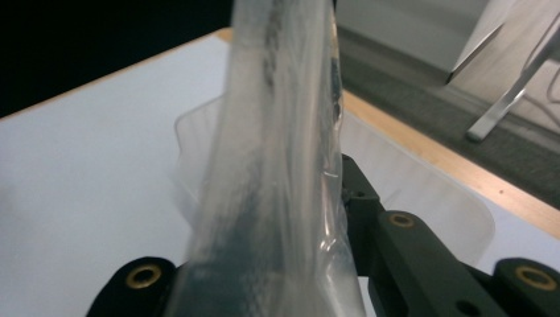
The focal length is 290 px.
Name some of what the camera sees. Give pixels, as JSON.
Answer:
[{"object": "bag", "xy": [271, 172]}]

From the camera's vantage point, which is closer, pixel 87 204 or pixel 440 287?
pixel 440 287

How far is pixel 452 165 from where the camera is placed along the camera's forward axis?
0.360 m

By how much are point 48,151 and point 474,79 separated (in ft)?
6.185

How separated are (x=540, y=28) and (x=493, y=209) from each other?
2463mm

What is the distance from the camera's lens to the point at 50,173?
1.054ft

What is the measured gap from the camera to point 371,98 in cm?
145.6

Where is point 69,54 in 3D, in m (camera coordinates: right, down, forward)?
(-0.431, -0.215, 0.585)

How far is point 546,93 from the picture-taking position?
1.508m

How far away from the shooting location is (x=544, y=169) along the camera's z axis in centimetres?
118.2

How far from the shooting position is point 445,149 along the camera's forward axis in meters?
0.377

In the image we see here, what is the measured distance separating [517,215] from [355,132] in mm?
198

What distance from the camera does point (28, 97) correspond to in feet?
1.860

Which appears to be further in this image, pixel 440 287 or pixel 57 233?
pixel 57 233

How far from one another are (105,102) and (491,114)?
1.573 meters

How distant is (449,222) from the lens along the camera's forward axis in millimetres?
238

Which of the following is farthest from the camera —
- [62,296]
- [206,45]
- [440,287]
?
[206,45]

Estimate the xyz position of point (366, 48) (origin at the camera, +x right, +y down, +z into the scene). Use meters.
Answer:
(0.534, -0.677, 1.740)
